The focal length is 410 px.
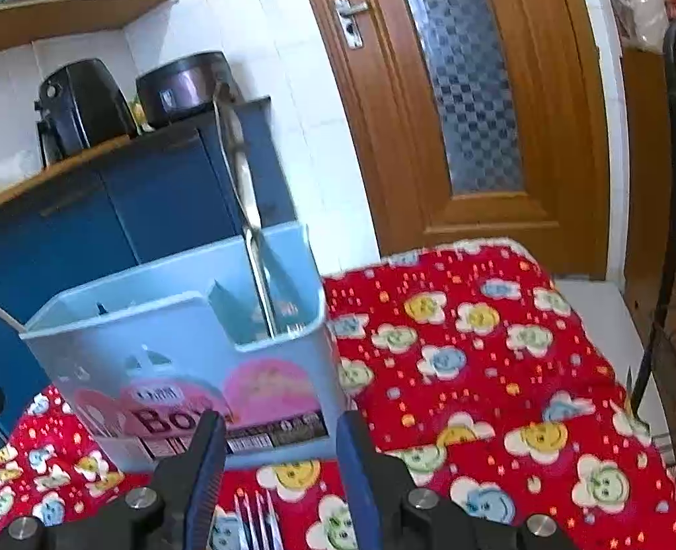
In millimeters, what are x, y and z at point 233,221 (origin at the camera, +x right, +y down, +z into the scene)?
(-305, -161, 1167)

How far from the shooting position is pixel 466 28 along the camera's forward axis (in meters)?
1.036

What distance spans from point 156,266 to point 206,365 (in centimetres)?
8.4

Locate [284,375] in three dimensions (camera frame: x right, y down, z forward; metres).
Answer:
(-0.028, 0.053, 0.206)

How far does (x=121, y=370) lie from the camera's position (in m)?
0.197

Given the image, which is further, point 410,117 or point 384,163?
point 384,163

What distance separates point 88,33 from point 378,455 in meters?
1.719

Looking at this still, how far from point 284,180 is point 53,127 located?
842 millimetres

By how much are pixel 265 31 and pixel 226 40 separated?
0.156m

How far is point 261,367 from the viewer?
0.201 metres

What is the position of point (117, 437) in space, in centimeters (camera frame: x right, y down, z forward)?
(-14.6, 10.7, 22.6)

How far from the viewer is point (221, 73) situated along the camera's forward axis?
114.3 cm

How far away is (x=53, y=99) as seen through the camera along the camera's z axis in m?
0.804

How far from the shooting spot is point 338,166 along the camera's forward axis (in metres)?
1.417

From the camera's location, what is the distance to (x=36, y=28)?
831 millimetres

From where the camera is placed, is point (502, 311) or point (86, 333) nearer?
point (86, 333)

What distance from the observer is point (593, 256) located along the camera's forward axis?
1237 millimetres

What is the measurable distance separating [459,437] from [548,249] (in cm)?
126.4

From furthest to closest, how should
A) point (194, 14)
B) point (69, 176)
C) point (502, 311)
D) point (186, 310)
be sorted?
point (194, 14) → point (69, 176) → point (502, 311) → point (186, 310)

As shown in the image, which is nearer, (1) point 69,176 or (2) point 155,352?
(2) point 155,352

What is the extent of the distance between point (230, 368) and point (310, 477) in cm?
8.2

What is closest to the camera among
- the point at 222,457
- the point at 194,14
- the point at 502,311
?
the point at 222,457

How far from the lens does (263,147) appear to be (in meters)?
1.349
